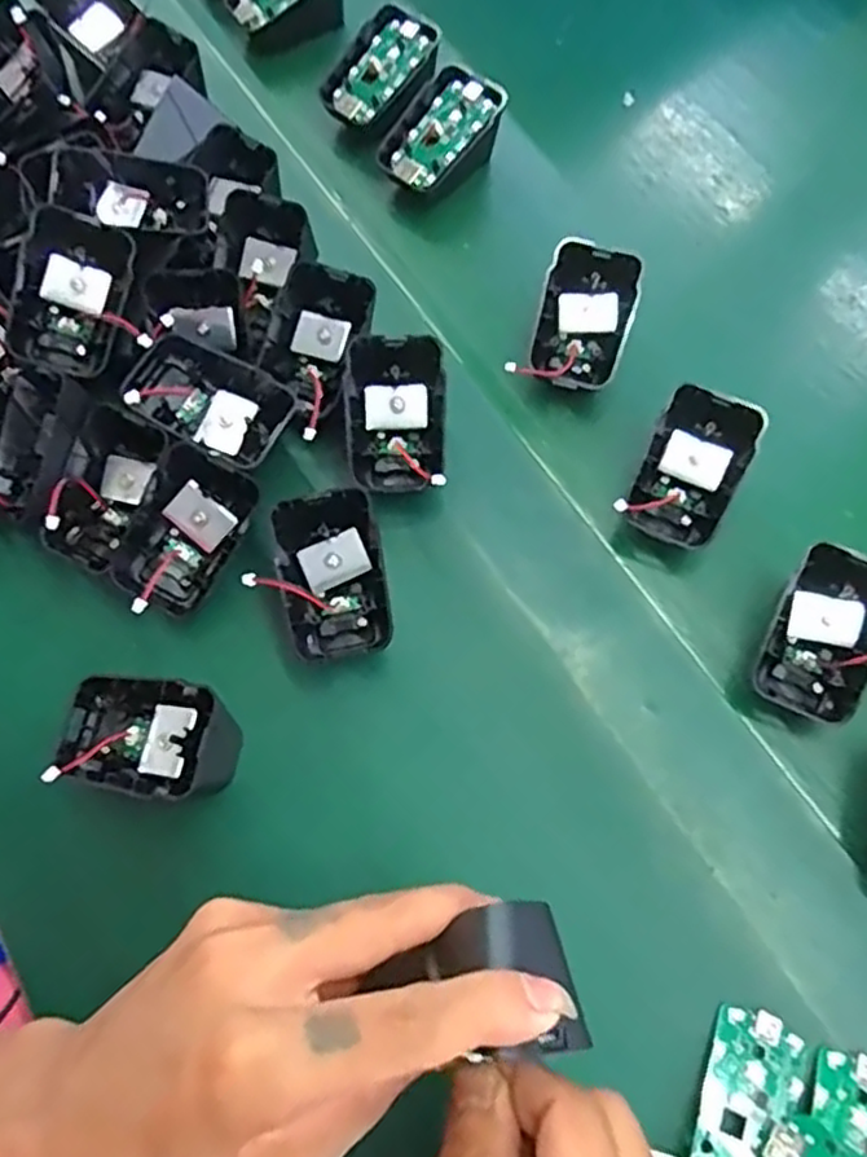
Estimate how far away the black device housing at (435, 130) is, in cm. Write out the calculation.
Edges: (488, 79), (405, 189)
Actual size ≈ 7.6 cm
Size in the image = √((488 - 405)² + (189 - 79)²) = 138 px
Focal length ≈ 800 px
Depth = focal length · actual size / size in the image = 800 · 7.6 / 138 = 44.1 cm
